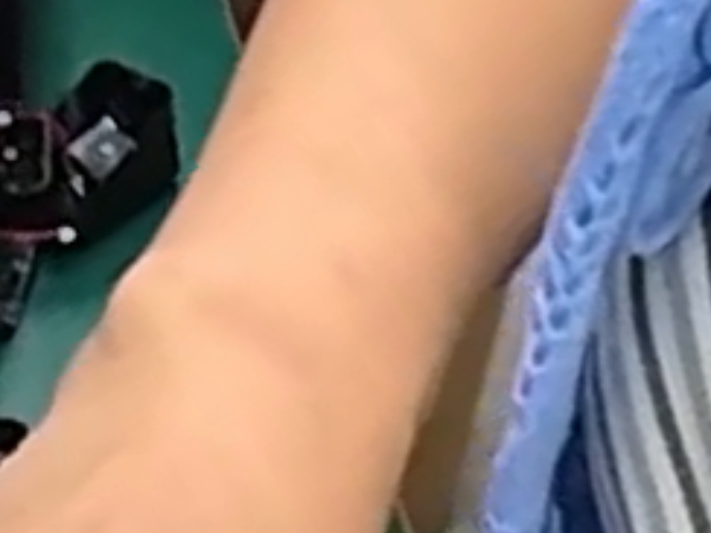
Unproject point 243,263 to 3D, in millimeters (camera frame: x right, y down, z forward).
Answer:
(-16, 0, 269)

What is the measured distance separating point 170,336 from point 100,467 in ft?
0.077

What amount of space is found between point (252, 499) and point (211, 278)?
0.039 metres

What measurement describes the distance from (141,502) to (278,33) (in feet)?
0.332

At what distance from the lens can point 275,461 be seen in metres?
0.249

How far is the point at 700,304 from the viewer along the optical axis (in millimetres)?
246

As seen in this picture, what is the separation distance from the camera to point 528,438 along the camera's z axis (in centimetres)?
25.6

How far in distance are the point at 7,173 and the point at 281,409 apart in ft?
1.360

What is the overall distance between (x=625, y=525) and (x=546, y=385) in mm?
22

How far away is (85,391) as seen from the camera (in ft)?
0.861

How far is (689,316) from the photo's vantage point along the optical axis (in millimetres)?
249

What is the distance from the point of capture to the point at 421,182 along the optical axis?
28.3 cm

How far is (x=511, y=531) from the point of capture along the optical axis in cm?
26.4

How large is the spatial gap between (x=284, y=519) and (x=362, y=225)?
53mm

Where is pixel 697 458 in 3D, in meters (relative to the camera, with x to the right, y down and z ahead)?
(0.043, 0.025, 0.241)

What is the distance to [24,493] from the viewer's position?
24.5 cm

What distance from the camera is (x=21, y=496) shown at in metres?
0.244

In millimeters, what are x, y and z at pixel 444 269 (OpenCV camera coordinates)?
(13, 1, 279)
